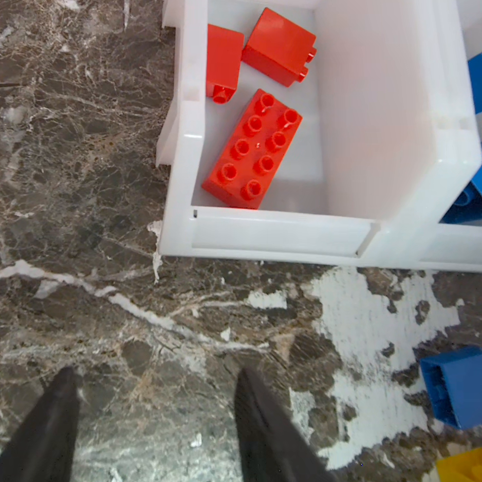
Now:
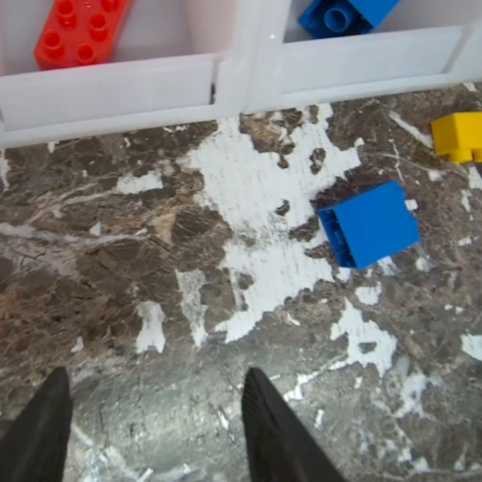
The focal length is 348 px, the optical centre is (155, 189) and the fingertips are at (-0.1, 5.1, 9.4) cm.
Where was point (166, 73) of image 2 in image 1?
[332, 228]
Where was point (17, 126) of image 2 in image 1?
[201, 245]
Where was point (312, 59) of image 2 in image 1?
[451, 239]
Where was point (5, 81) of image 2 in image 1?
[207, 212]
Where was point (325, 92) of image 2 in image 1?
[452, 265]
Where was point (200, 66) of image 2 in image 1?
[361, 228]
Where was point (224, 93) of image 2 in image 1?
[371, 252]
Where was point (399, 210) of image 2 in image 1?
out of view
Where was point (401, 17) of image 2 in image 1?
out of view
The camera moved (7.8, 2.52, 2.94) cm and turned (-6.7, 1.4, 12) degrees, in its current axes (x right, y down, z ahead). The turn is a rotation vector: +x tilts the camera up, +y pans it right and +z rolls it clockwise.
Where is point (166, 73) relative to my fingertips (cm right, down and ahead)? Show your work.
In image 1: (332, 228)
Lens distortion: small
With the camera's turn undone = (332, 228) rotated by (6.7, -1.4, -12) degrees = (321, 151)
Shift in x = 321 - 166 = 155 px
Pixels from centre = 321 - 155 = 166 px
Depth = (focal length * move right - pixels from centre * move ahead) / shift = (348 * 7.8 - 166 * 2.94) / 155 = (2714.4 - 488.04) / 155 = 2226.36 / 155 = 14.4 cm
Right of the camera ~ 0.4 cm
Down from the camera ~ -4.5 cm
From the fingertips = (right, down, depth) - fingertips = (0.4, -4.5, 14.4) - (-0.1, 5.1, 9.4) = (0.5, -9.6, 5.0) cm
If I closed now, would that point be between the fingertips? no
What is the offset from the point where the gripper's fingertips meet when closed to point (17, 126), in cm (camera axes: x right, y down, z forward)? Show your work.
In image 1: (201, 245)
Lens distortion: small
With the camera's turn undone = (201, 245) rotated by (6.7, -1.4, -12) degrees = (198, 194)
Shift in x = 198 - 17 = 181 px
Pixels from centre = 198 - 155 = 43 px
Depth = (focal length * move right - pixels from centre * move ahead) / shift = (348 * 7.8 - 43 * 2.94) / 181 = (2714.4 - 126.42) / 181 = 2587.98 / 181 = 14.3 cm
Right of the camera ~ -5.7 cm
Down from the camera ~ -2.4 cm
From the fingertips = (right, down, depth) - fingertips = (-5.7, -2.4, 14.3) - (-0.1, 5.1, 9.4) = (-5.6, -7.5, 4.9) cm
If I closed now, would that point be between the fingertips? no
